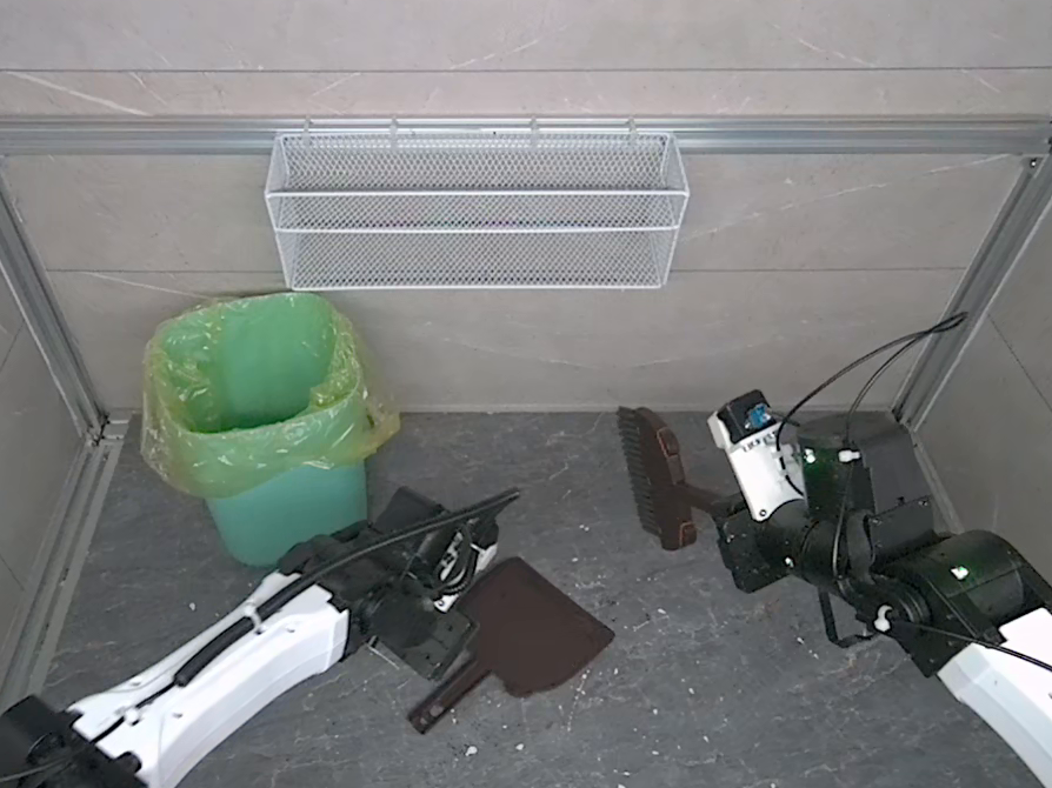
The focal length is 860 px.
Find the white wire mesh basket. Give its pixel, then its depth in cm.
(341, 225), 95.5 cm
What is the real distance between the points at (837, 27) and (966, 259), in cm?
38.0
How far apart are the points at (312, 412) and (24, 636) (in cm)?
50.6
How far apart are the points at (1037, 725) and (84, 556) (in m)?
1.01
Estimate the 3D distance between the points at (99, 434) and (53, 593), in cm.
27.6
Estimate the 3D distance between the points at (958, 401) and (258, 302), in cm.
95.4
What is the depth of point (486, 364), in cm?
121.7
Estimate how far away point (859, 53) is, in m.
0.89
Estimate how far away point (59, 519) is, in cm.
118.7
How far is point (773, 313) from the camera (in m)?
1.14
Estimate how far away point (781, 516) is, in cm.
63.8
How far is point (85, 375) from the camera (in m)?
1.20
